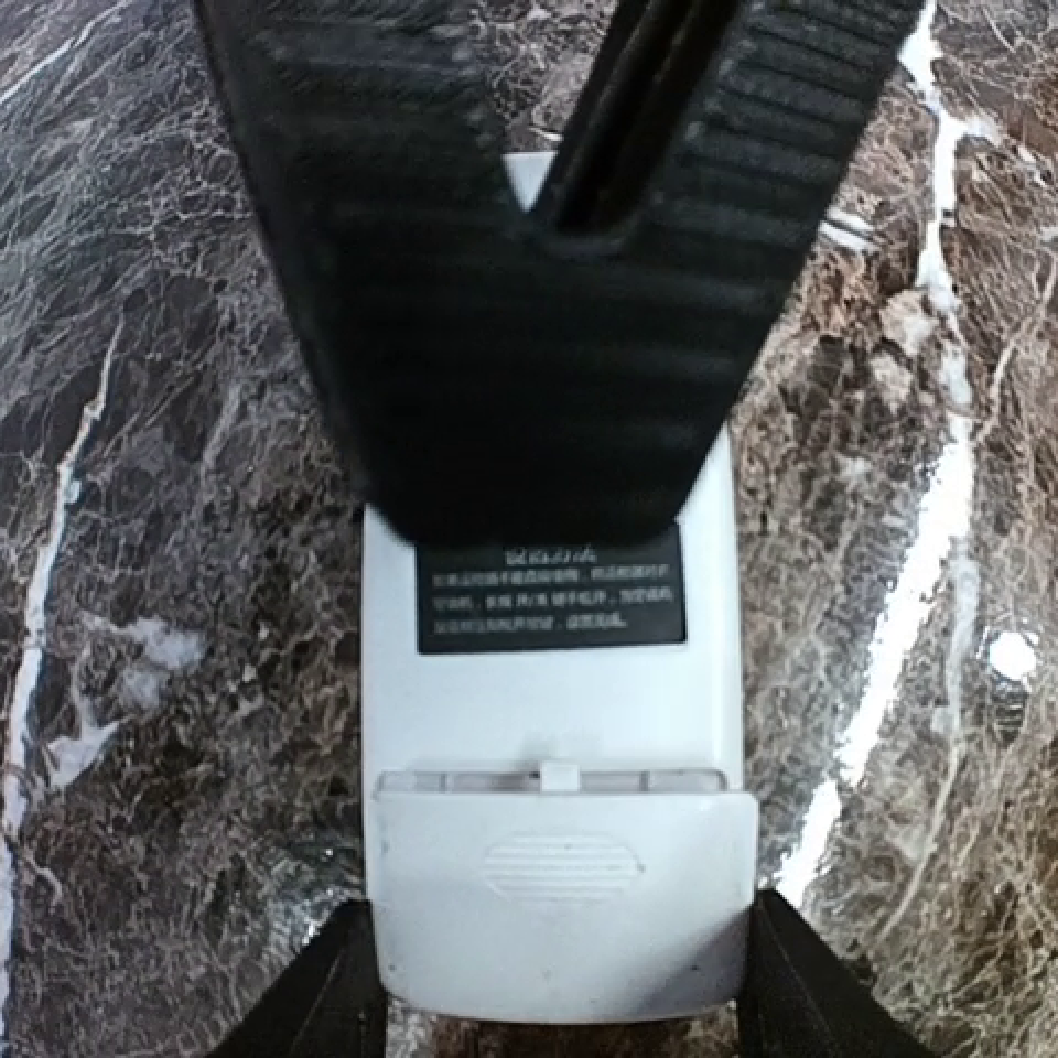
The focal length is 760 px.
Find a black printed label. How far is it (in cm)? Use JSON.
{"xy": [488, 600], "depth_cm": 10.4}
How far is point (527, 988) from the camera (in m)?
0.086
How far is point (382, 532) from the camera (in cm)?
10.6
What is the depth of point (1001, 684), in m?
0.114
